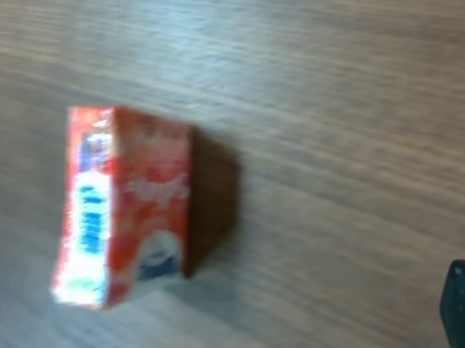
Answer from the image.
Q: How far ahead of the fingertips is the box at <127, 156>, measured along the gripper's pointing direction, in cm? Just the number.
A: 8
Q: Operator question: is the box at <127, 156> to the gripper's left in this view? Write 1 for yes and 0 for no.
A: 1
